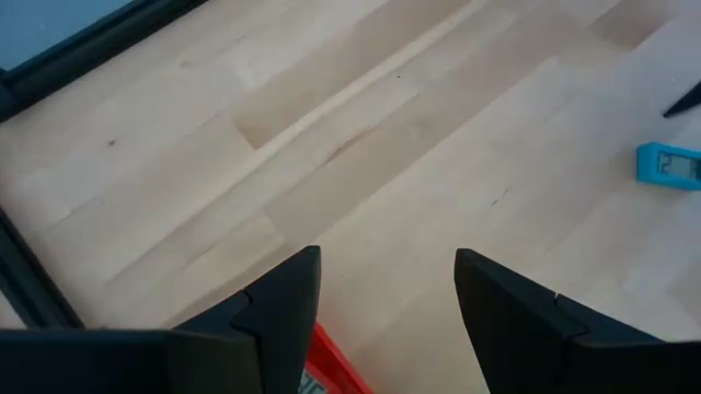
**How far left/right must the TCP travel to sit in line with the clock seen at <668, 163>?**
289 mm right

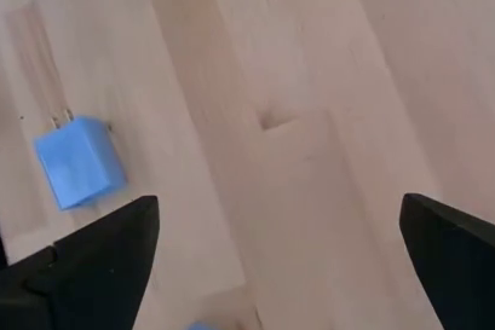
**How far left/right must the TCP travel to sit in line with the blue plug-shaped block seen at <75, 151>?**
133 mm left

